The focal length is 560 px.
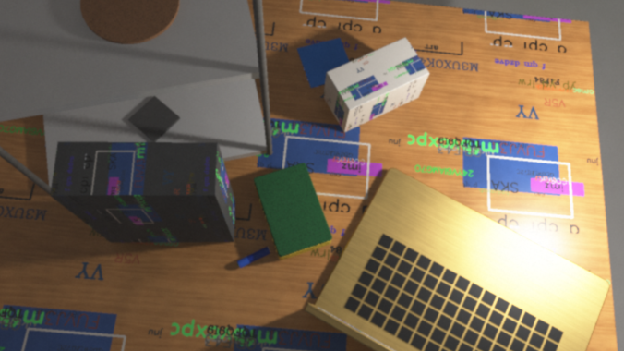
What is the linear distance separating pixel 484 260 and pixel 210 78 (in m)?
0.427

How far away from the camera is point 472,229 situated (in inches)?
29.64

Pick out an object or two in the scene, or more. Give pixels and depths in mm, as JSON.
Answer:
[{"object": "tile", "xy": [154, 119], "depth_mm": 785}, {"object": "battery", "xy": [253, 257], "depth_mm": 730}, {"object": "laptop", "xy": [463, 302], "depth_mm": 717}, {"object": "coaster", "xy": [129, 3], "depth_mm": 603}]

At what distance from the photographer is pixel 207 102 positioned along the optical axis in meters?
0.802

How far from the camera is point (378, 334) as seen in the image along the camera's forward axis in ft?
2.298

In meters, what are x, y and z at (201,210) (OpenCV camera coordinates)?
(-0.119, 0.037, 0.606)

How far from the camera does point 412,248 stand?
740 mm

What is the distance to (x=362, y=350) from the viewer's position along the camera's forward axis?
0.704 metres

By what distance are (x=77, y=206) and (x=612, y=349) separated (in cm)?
67.8

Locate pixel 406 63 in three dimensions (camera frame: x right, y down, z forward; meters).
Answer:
(0.130, -0.154, 0.770)

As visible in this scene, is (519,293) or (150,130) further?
(150,130)

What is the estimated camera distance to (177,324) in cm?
70.7

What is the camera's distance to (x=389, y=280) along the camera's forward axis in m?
0.725

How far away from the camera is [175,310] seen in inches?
28.07

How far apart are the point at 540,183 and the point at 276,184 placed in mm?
377

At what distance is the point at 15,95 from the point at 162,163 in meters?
0.158
